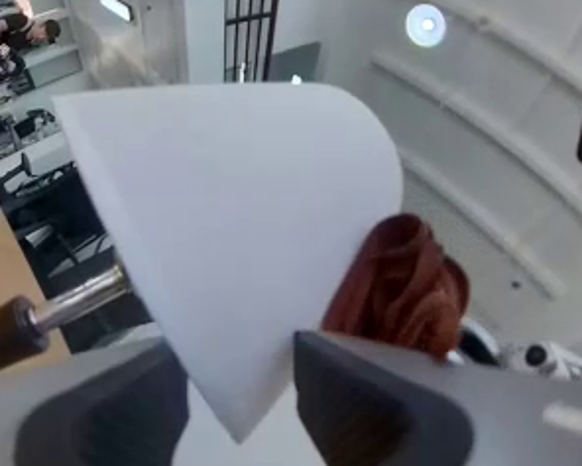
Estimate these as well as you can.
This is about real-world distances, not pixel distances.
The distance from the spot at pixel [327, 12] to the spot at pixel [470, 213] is 12.4 ft.
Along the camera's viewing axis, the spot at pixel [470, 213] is 15.3 ft out.
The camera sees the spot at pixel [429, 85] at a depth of 14.2 ft.
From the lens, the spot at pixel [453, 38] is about 12.1 ft away.
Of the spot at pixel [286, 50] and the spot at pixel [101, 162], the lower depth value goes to the spot at pixel [101, 162].
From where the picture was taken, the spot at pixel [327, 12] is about 11.4 ft away.
